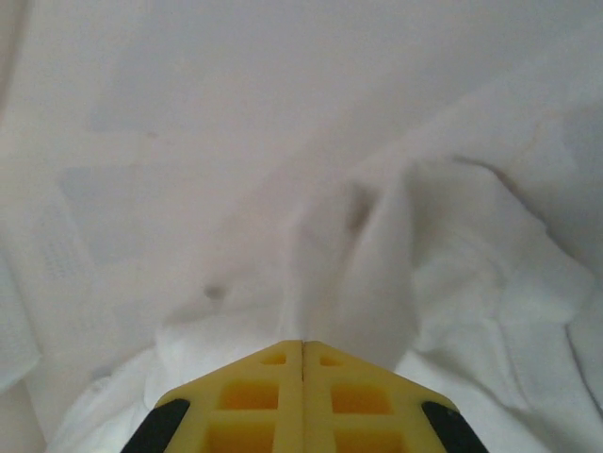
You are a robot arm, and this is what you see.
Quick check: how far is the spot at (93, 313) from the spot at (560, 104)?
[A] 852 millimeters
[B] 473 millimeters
B
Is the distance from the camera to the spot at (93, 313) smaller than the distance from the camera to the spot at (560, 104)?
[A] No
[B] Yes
A
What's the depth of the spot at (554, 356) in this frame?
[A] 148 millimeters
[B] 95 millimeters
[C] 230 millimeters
A
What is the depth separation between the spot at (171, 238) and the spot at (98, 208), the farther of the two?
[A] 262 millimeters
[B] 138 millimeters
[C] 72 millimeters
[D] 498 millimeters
C
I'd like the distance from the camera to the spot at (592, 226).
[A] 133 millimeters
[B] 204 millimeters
A
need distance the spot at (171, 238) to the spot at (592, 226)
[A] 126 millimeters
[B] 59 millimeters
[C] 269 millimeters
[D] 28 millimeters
C
